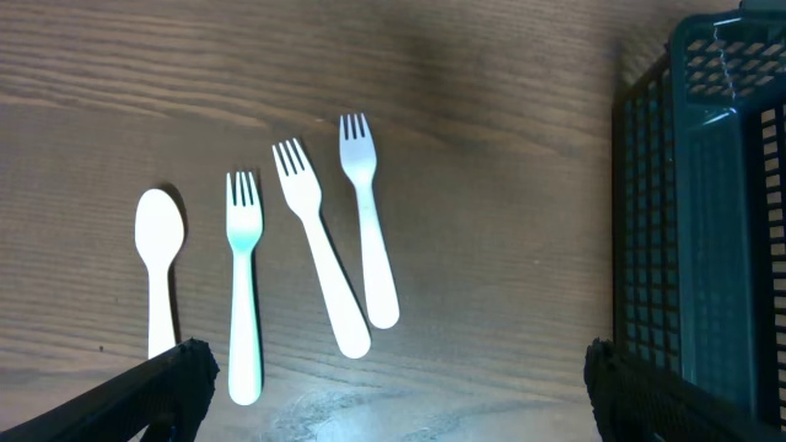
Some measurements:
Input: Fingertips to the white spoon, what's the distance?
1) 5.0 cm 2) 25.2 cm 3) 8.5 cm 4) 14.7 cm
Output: 2) 25.2 cm
